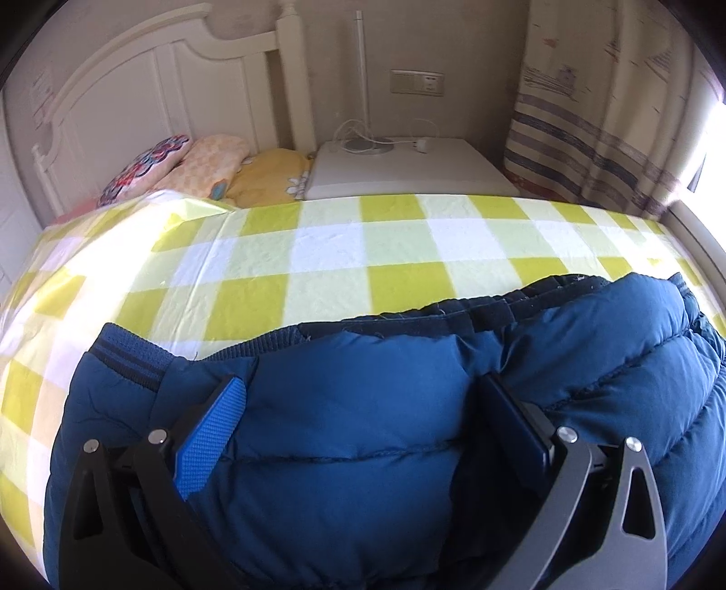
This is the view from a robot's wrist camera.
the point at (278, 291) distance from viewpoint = 198 mm
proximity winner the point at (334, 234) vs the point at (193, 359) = the point at (193, 359)
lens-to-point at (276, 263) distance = 218 mm
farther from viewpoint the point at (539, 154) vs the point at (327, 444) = the point at (539, 154)
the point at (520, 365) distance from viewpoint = 104 mm
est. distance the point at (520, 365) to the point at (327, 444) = 85 mm
